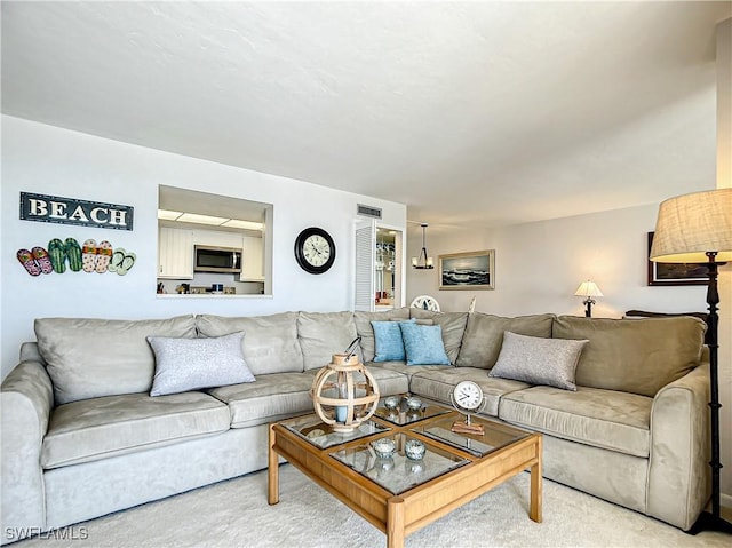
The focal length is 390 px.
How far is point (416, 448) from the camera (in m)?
1.682
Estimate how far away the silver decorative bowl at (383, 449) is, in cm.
169.4
